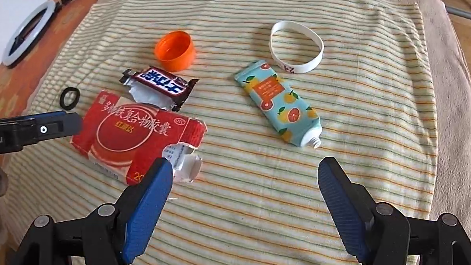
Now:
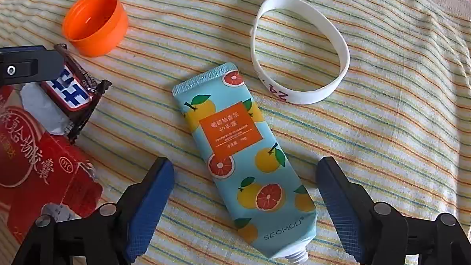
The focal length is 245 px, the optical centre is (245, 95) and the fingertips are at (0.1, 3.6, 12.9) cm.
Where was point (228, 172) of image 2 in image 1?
[271, 107]
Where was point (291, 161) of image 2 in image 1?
[302, 99]
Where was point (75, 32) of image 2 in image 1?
[163, 56]
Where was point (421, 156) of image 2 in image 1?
[380, 89]
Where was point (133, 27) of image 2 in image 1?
[199, 52]
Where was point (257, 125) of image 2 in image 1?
[281, 83]
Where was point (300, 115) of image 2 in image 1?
[302, 78]
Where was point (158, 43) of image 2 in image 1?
[218, 58]
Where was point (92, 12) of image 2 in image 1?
[170, 45]
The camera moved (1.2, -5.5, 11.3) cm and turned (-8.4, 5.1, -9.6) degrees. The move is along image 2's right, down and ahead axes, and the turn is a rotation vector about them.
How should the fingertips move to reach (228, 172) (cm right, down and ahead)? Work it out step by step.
Match in image 1: (271, 107)
Lens distortion: small
Without the rotation = (271, 107) rotated by (8.4, -5.1, 9.6) degrees = (250, 74)
Shift in y = 74 - 172 = -98 px
Pixels from centre = 74 - 95 = -21 px
Depth = (focal length * move down - pixels from centre * move ahead) / shift = (245 * (-5.5) - (-21) * 11.3) / (-98) = (-1347.5 - (-237.3)) / (-98) = -1110.2 / (-98) = 11.3 cm
Right of the camera = (x - centre x) * depth / focal length = (228 - 245) * 11.3 / 245 = -0.8 cm
Down from the camera = (y - centre y) * depth / focal length = (172 - 95) * 11.3 / 245 = 3.6 cm
From the fingertips = (right, down, depth) - fingertips = (-0.8, 3.6, 11.3) - (0.1, 3.6, 12.9) = (-0.9, 0.0, -1.6) cm
Between the fingers? yes
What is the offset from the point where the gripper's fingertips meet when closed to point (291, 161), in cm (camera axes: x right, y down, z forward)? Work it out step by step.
Match in image 1: (302, 99)
Lens distortion: small
Without the rotation = (302, 99) rotated by (8.4, -5.1, 9.6) degrees = (281, 71)
Shift in y = 71 - 161 = -90 px
Pixels from centre = 71 - 95 = -24 px
Depth = (focal length * move down - pixels from centre * move ahead) / shift = (245 * (-5.5) - (-24) * 11.3) / (-90) = (-1347.5 - (-271.2)) / (-90) = -1076.3 / (-90) = 12.0 cm
Right of the camera = (x - centre x) * depth / focal length = (291 - 245) * 12.0 / 245 = 2.3 cm
Down from the camera = (y - centre y) * depth / focal length = (161 - 95) * 12.0 / 245 = 3.2 cm
From the fingertips = (right, down, depth) - fingertips = (2.3, 3.2, 12.0) - (0.1, 3.6, 12.9) = (2.2, -0.4, -0.9) cm
Between the fingers? maybe
